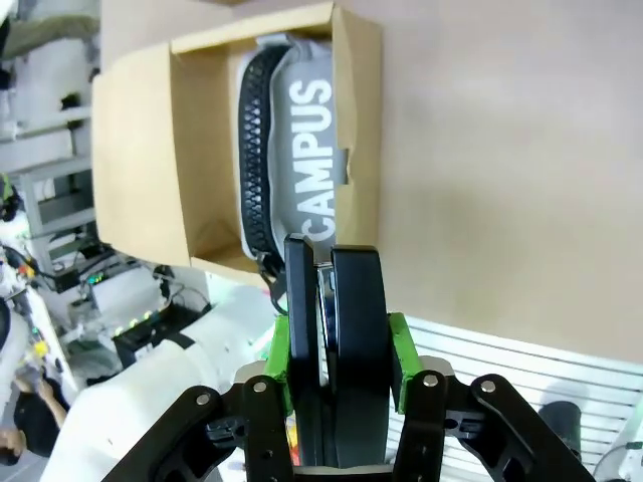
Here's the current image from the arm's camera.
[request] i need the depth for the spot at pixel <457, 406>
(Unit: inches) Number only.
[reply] 3.8
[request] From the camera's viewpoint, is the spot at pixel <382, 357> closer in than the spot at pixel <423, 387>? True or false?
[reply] False.
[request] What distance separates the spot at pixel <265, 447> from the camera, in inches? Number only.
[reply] 3.0
